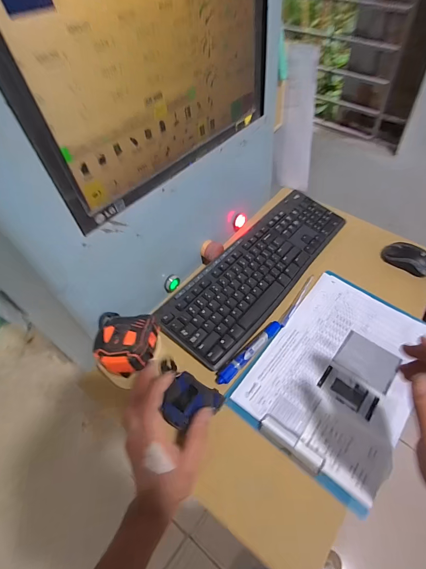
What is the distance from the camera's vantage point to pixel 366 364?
46.2cm

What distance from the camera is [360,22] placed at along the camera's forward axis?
1.18 m

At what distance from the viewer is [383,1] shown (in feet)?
3.52

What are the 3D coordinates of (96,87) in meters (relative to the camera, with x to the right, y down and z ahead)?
(-0.109, -0.193, 0.314)

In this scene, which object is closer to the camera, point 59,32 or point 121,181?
point 59,32

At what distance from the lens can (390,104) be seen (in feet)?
3.90

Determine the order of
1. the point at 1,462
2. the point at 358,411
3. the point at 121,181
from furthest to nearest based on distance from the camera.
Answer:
the point at 1,462
the point at 358,411
the point at 121,181

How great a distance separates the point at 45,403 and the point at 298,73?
69.04 inches

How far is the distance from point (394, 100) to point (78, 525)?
7.795ft

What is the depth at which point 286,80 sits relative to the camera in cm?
57.8

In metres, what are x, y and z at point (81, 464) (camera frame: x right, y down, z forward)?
(-0.631, 0.892, 1.645)

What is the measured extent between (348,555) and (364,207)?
187.5 cm

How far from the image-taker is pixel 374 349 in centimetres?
47.1

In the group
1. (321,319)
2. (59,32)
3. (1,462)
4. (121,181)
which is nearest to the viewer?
(59,32)

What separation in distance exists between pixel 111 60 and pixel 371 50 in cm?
144.5

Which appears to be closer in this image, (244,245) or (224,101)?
(224,101)

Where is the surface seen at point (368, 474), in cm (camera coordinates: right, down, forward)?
(20.3, 24.5, 37.8)

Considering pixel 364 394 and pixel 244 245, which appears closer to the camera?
pixel 364 394

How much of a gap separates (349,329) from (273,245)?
0.692 ft

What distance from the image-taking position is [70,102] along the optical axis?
11.90 inches

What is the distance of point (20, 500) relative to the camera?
150.4 cm

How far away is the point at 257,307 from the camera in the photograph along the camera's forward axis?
0.52 m

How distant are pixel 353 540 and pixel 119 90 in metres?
2.16
